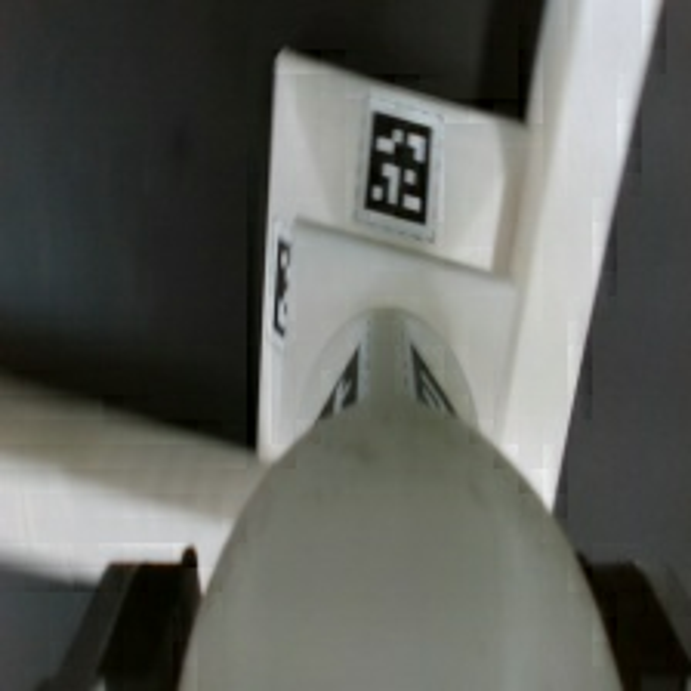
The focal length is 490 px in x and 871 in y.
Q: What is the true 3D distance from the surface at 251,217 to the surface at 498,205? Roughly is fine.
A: approx 9 cm
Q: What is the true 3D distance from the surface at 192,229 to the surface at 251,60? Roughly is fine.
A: approx 4 cm
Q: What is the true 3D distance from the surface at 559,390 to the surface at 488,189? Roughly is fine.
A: approx 4 cm
